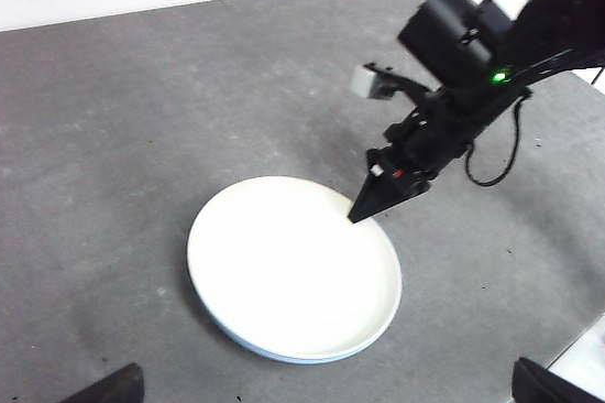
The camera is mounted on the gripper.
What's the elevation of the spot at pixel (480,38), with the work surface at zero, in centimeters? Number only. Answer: 25.7
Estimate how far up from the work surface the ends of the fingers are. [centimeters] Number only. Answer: 32.8
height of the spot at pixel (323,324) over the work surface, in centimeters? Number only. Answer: 2.1
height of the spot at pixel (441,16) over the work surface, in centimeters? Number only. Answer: 26.2
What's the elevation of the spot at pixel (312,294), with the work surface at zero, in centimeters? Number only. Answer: 2.3
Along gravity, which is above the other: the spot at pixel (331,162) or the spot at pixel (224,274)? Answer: spot at pixel (224,274)
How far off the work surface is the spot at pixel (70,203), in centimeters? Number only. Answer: 0.0
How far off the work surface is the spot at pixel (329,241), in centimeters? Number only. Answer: 2.6
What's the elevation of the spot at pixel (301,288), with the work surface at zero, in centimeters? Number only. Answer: 2.4
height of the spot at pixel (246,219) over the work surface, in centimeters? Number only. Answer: 3.3
